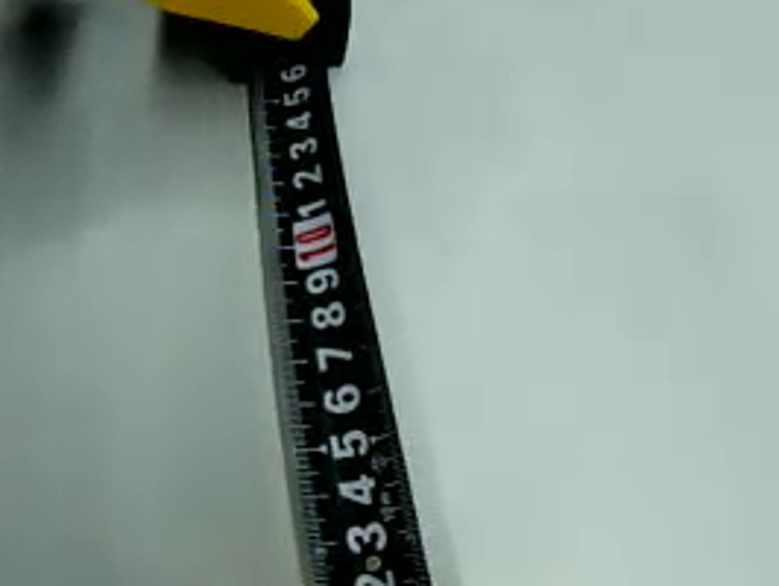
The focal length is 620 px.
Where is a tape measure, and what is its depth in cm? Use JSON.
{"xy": [367, 566], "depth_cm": 11.1}
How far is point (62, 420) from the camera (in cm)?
14.4
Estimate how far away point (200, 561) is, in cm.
13.2
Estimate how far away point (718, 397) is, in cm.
14.3
